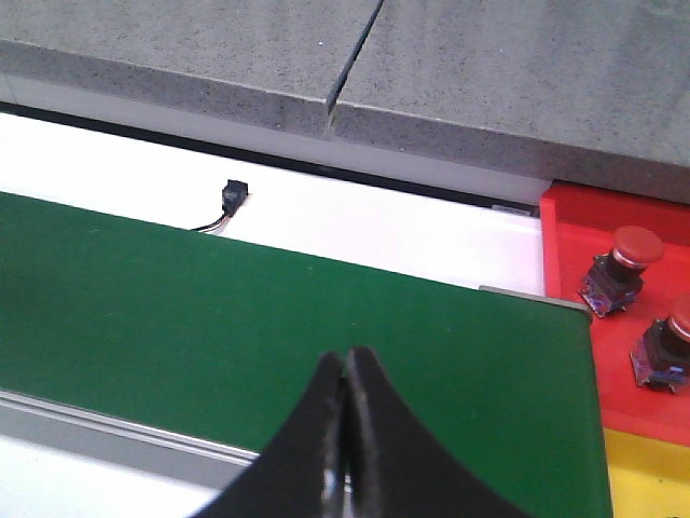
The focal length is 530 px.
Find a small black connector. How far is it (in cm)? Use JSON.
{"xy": [235, 191], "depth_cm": 51.8}
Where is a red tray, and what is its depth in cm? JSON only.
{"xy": [580, 216], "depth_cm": 52.0}
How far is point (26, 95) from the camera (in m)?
0.587
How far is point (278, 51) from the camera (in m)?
0.550
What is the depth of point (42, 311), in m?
0.339
